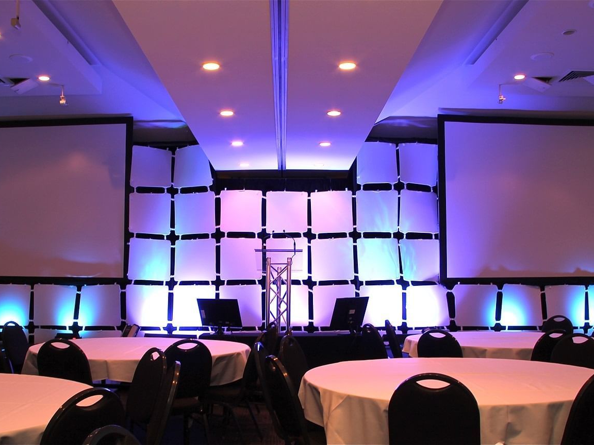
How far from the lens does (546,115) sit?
333 inches

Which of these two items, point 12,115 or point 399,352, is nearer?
point 399,352

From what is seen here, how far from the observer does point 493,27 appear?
5.61 meters

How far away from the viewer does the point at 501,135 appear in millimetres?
8315

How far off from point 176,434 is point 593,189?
6.93 m

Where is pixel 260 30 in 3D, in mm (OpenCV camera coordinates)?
(-257, -1354, 3834)

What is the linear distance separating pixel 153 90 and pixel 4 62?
1.97 metres

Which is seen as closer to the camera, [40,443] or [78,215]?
[40,443]

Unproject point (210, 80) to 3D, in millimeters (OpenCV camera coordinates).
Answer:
(-761, -1254, 4782)

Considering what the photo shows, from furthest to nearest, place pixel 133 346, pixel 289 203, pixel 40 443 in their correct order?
pixel 289 203
pixel 133 346
pixel 40 443

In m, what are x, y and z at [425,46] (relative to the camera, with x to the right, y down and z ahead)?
(1.32, -1.81, 5.66)

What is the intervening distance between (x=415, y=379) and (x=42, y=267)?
7144 mm

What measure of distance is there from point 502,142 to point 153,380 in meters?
6.75

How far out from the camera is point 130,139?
8.23 m

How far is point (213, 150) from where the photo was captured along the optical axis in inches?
292

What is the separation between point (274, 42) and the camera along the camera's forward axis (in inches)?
163

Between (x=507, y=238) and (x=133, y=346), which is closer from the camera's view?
(x=133, y=346)

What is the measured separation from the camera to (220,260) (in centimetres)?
848

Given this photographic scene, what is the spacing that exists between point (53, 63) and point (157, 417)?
4386 mm

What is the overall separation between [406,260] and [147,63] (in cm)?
473

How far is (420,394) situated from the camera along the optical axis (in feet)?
7.59

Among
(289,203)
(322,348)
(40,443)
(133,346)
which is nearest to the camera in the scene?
(40,443)

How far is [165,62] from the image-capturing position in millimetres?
4351
